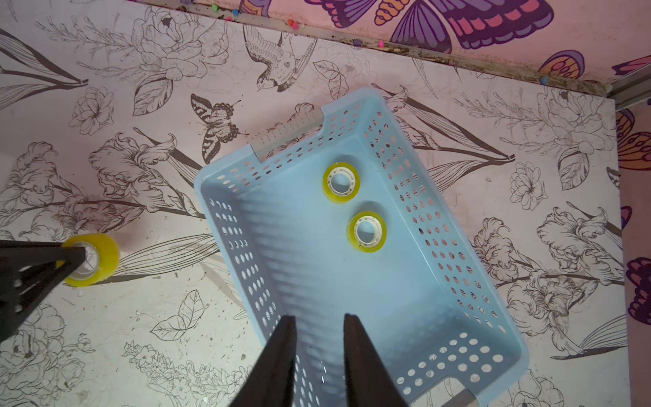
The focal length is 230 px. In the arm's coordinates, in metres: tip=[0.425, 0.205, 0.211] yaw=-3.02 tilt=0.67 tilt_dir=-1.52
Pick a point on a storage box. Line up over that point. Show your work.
Storage box: at (316, 282)
Where the gripper would land: (312, 278)
Gap right in the picture ≈ 0.005 m
Gap up in the picture ≈ -0.005 m
Picture right, in the arm's axes = (cos(yaw), sin(yaw)) = (cos(-3.02), sin(-3.02)) = (-0.993, -0.121)
Picture up, in the arm's axes = (-sin(yaw), cos(yaw)) = (0.121, -0.993)
Move = gap right × picture right + gap up × picture up = 0.005 × (-0.993, -0.121) + (-0.005) × (0.121, -0.993) = (-0.006, 0.004) m
Goal = tip + move = (0.425, 0.205) + (-0.006, 0.004) = (0.419, 0.209) m
Length of the move = √((-0.006)² + 0.004²) = 0.007 m
Lined up before moving (within 0.02 m)? 0.007 < 0.02, so yes
